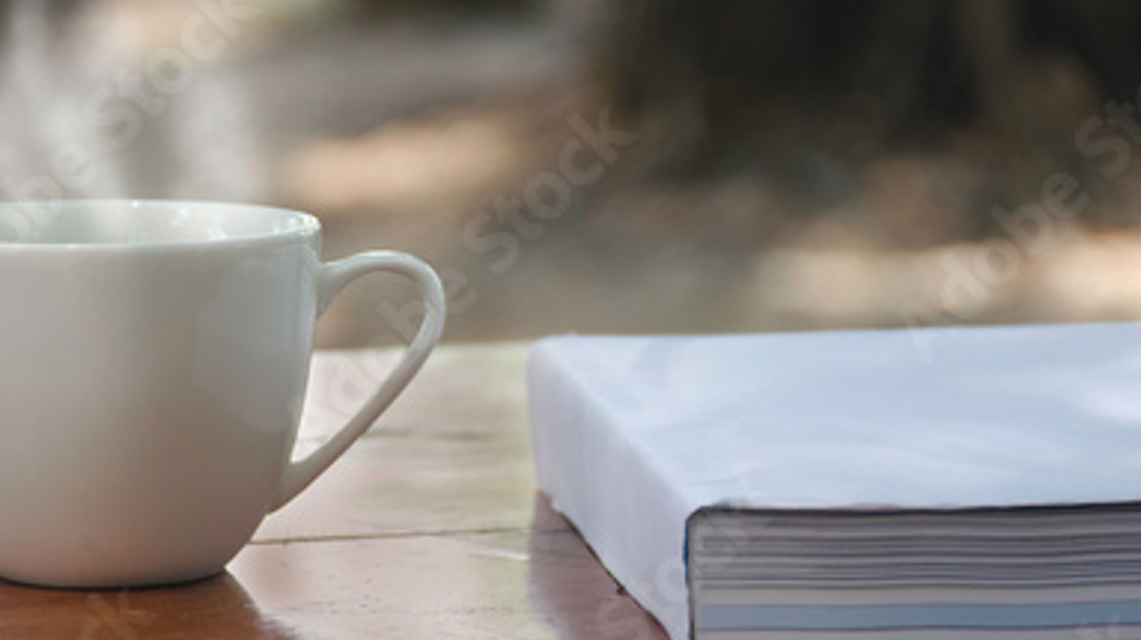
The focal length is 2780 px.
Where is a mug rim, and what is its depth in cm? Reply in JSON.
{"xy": [49, 245], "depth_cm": 53.1}
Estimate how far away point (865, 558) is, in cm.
50.5
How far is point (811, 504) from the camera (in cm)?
50.1
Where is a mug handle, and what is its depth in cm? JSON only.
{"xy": [391, 382], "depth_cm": 57.4}
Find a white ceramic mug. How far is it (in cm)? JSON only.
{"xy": [120, 376], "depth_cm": 53.3}
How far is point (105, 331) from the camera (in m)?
0.531
